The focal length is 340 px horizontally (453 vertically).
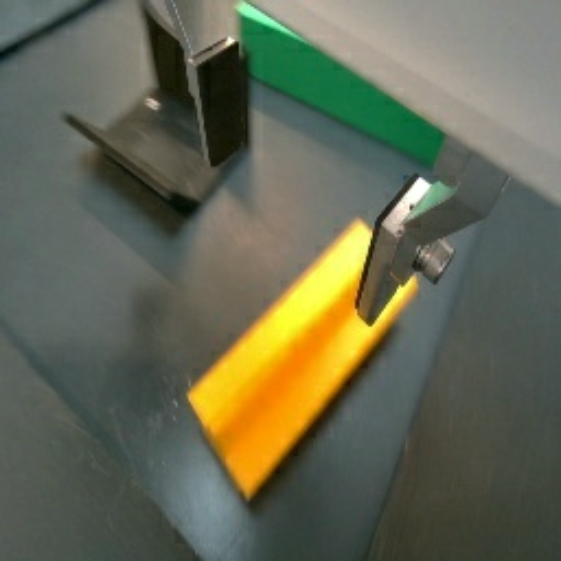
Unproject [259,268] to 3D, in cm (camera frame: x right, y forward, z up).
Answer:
(-1.1, 27.0, 0.7)

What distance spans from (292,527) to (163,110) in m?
0.299

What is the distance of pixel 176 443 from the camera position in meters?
0.211

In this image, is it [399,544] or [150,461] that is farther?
[150,461]

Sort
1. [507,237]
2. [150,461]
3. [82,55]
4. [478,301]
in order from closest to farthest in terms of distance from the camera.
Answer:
[150,461], [478,301], [507,237], [82,55]

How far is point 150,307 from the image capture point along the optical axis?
25.2 centimetres

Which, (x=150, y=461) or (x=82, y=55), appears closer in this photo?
(x=150, y=461)

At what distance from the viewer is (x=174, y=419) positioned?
218 millimetres

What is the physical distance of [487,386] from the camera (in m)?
0.195

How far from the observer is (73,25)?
0.414 meters

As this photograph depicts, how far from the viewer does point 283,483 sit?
0.204m

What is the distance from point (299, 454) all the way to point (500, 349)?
131 mm

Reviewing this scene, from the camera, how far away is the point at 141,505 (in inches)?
7.21

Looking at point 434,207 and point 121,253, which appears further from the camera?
point 121,253

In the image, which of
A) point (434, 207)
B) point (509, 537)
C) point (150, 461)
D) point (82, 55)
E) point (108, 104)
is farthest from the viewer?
point (82, 55)

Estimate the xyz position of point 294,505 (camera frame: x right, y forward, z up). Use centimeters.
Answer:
(1.2, 19.9, -9.9)

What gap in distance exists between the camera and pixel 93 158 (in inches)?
12.48

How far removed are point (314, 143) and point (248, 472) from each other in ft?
0.804

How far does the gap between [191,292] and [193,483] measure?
102 mm

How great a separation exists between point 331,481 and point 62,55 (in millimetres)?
436

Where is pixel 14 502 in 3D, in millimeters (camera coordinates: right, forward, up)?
(-120, 157, -77)

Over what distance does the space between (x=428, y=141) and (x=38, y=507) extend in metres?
0.348

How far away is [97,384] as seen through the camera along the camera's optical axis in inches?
8.88
